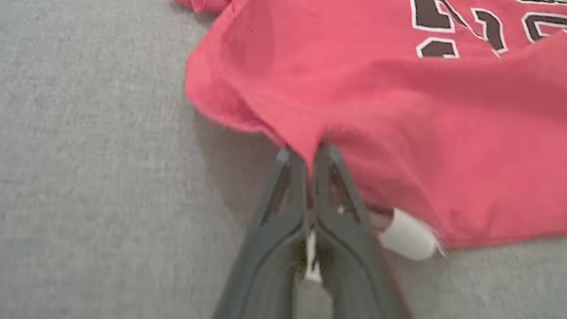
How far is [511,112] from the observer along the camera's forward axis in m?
0.23

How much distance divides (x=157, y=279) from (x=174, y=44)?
0.395ft

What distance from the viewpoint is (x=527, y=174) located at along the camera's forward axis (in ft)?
0.66

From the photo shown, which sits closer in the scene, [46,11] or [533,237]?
[533,237]

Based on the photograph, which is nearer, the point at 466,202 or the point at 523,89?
the point at 466,202

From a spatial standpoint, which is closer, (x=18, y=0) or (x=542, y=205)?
(x=542, y=205)

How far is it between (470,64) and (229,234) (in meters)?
0.15

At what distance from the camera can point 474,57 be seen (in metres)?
0.22

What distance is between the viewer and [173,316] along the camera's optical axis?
142 mm

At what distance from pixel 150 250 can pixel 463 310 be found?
4.44 inches

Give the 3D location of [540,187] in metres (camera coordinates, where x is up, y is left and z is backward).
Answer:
(-0.013, -0.118, -0.196)

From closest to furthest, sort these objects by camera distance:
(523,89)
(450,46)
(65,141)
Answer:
(65,141) < (523,89) < (450,46)

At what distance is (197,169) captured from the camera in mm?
175

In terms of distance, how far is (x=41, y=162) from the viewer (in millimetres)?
164

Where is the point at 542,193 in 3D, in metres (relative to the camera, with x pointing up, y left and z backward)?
(-0.016, -0.118, -0.194)

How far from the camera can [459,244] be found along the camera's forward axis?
6.89 inches

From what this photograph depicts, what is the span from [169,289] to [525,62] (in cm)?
20.3

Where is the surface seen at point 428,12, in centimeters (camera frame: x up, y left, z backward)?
(9.2, -9.1, -26.4)

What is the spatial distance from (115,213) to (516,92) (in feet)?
0.66

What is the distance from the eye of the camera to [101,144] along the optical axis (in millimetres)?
173

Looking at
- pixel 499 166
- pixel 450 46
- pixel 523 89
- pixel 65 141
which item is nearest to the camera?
pixel 65 141

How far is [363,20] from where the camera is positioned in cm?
24.6

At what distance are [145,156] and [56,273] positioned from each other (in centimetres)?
5.1
